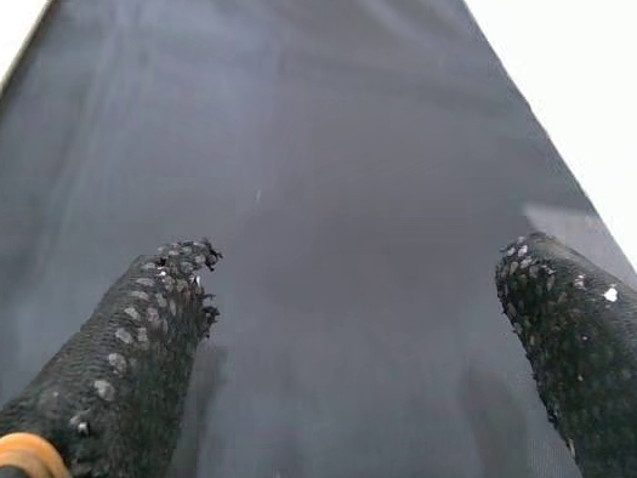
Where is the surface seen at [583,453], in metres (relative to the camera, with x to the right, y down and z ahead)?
(0.039, 0.032, 0.074)

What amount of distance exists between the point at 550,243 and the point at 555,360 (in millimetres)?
22

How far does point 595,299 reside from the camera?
2.87 inches

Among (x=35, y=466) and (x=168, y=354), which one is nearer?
(x=35, y=466)

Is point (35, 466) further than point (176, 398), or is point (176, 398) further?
point (176, 398)

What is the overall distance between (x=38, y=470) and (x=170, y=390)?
24 millimetres

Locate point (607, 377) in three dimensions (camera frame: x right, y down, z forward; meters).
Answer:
(0.040, 0.019, 0.070)

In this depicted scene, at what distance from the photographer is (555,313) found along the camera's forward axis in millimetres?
80

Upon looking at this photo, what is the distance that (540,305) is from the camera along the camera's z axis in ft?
0.276

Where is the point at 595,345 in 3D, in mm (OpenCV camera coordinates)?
(40, 15, 72)

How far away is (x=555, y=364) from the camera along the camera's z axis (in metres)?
0.081

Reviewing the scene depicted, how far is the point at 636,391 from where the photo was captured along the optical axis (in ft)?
0.213

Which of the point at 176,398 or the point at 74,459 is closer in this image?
the point at 74,459

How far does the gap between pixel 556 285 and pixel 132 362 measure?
66 millimetres

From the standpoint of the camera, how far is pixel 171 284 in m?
0.082

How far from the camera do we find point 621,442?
67 millimetres

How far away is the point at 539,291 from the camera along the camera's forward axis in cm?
8.4

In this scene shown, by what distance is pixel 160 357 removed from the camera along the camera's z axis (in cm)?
7.4
